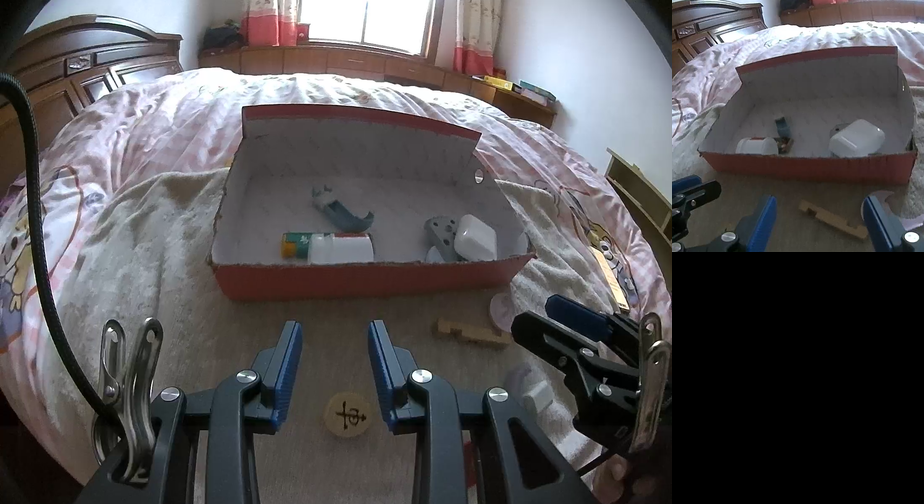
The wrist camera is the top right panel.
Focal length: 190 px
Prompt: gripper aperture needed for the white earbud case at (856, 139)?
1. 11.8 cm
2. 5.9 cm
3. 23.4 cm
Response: 2

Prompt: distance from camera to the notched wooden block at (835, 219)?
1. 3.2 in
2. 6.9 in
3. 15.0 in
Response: 2

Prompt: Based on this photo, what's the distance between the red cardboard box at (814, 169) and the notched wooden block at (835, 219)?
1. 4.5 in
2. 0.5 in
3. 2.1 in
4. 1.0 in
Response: 3

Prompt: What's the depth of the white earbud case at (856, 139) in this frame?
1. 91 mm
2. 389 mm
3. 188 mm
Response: 3

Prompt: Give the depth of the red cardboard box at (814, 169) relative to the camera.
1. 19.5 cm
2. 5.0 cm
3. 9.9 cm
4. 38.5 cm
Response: 1

